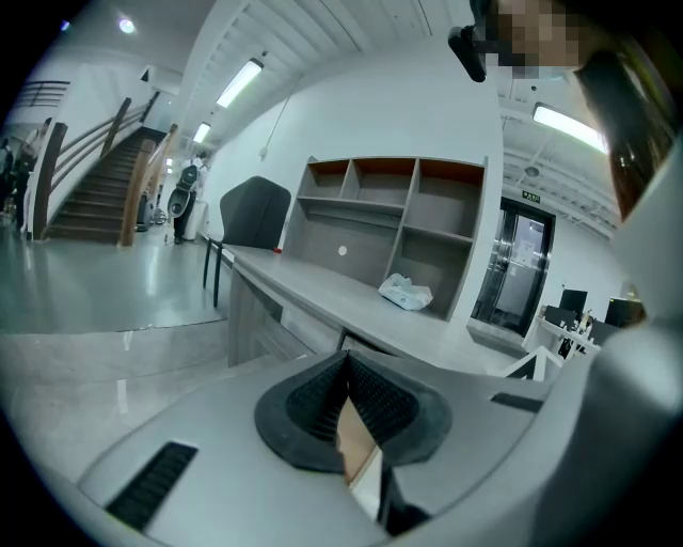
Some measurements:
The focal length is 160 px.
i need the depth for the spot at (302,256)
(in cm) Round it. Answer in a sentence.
The photo places the spot at (302,256) at a depth of 98 cm.
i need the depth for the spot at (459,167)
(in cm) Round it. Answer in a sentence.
The photo places the spot at (459,167) at a depth of 45 cm.
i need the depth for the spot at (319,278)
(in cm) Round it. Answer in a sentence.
The photo places the spot at (319,278) at a depth of 57 cm.
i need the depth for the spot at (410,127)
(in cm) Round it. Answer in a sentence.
The photo places the spot at (410,127) at a depth of 63 cm.
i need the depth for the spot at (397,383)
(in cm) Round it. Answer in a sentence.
The photo places the spot at (397,383) at a depth of 7 cm.
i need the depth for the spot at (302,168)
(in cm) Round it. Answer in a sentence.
The photo places the spot at (302,168) at a depth of 104 cm.
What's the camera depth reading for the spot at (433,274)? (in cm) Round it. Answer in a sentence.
The estimated depth of the spot at (433,274) from the camera is 59 cm.
